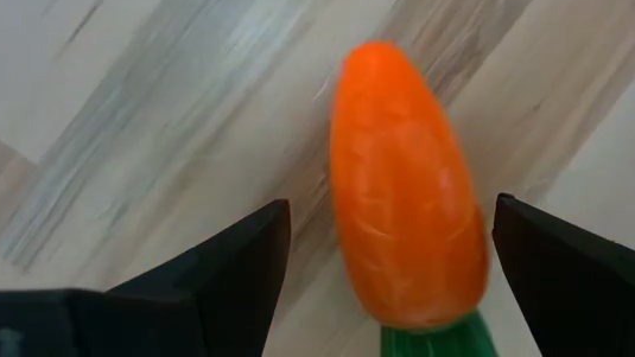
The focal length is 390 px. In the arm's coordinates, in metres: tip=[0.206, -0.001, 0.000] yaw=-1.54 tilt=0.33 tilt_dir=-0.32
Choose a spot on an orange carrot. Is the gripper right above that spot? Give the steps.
Orange carrot: at (404, 191)
Spot straight below the gripper: (389, 214)
Error right in the picture ≈ 0.000 m
Error up in the picture ≈ 0.009 m
Picture right, in the arm's axes = (cos(yaw), sin(yaw)) = (cos(-1.54), sin(-1.54)) = (0.031, -1.000)
Picture up, in the arm's axes = (-sin(yaw), cos(yaw)) = (1.000, 0.031)
Move = error right × picture right + error up × picture up = 0.000 × (0.031, -1.000) + 0.009 × (1.000, 0.031) = (0.009, 0.000) m
Target = tip + move = (0.206, -0.001) + (0.009, 0.000) = (0.215, -0.001) m
Length of the move = √(0.009² + 0.000²) = 0.009 m
Lined up (within 0.02 m)? 0.009 < 0.02, so yes
